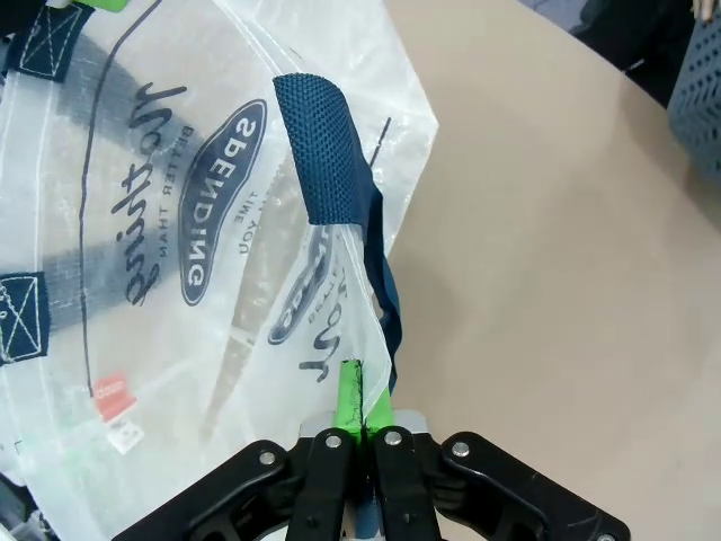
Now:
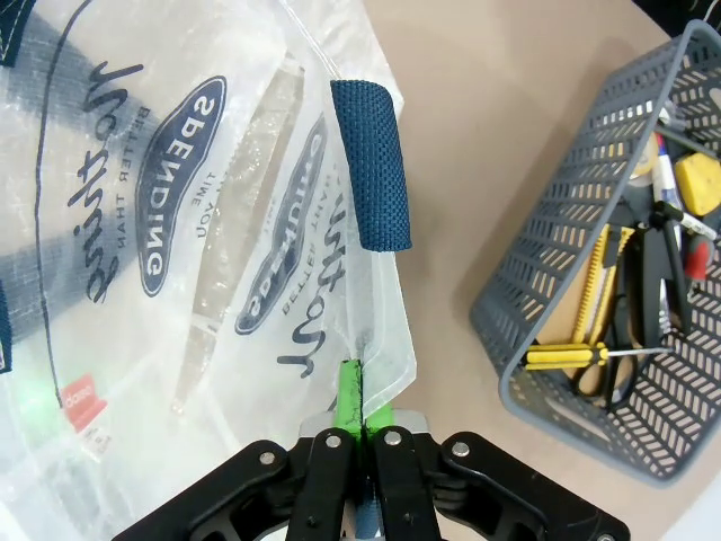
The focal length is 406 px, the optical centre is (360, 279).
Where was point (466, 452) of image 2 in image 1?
on the gripper
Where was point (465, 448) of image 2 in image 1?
on the gripper
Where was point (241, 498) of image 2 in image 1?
on the gripper
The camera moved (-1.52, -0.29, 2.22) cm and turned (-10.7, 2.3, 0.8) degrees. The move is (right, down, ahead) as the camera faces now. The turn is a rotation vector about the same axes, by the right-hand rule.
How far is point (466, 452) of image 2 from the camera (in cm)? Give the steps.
In image 1: it moves with the camera, so can't triangulate
Depth by eye ≈ 9.6 cm
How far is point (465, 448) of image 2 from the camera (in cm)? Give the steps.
In image 1: it moves with the camera, so can't triangulate
Depth by eye ≈ 9.8 cm
